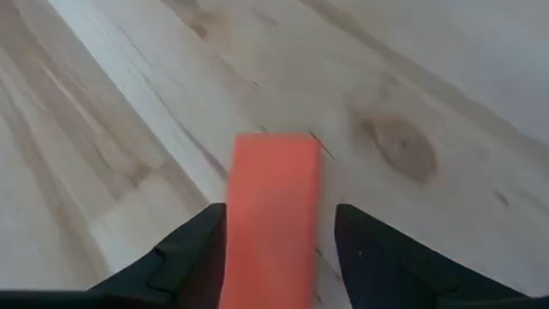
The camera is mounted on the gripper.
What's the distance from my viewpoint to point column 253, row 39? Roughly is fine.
Approx. 16 centimeters.
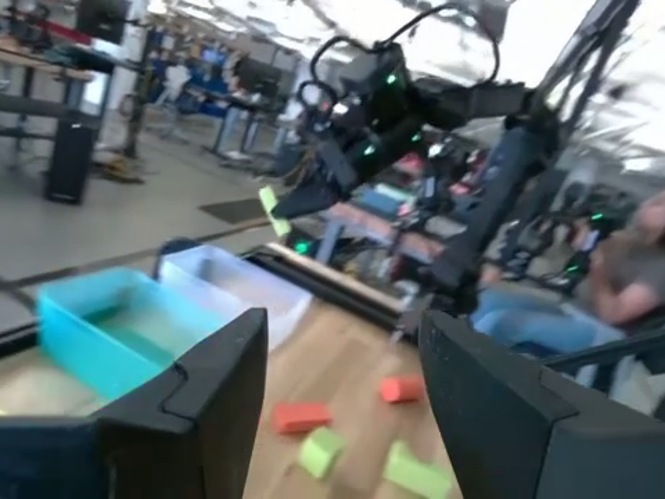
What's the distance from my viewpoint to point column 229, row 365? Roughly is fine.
Approx. 7 centimeters.
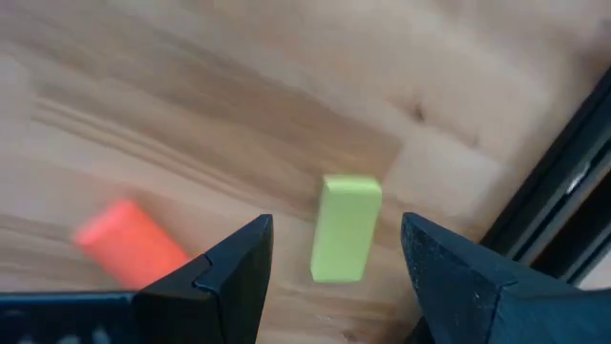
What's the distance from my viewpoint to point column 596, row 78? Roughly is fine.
Approx. 17 centimeters.
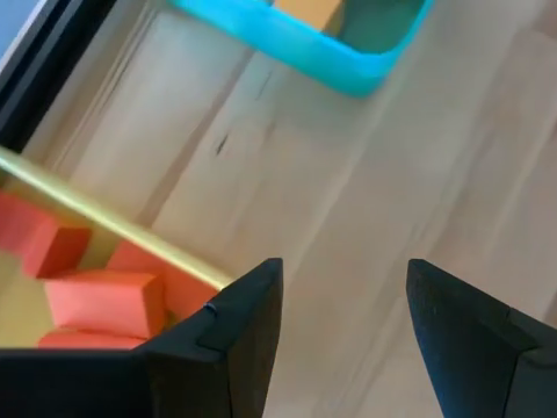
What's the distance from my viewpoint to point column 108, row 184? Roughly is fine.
Approx. 24 centimeters.
